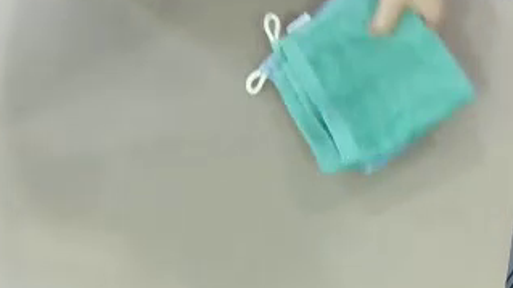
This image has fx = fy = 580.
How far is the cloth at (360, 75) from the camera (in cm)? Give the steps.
Real size ≈ 18.0 cm
Edge pixels: (296, 123), (426, 28)
Apparent size = sqrt((426 - 296)^2 + (123 - 28)^2) = 161 px
Depth = focal length * real size / apparent size = 580 * 18.0 / 161 = 64.8 cm
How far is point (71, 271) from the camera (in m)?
0.723
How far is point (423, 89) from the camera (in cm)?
61.1
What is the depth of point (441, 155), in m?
0.646
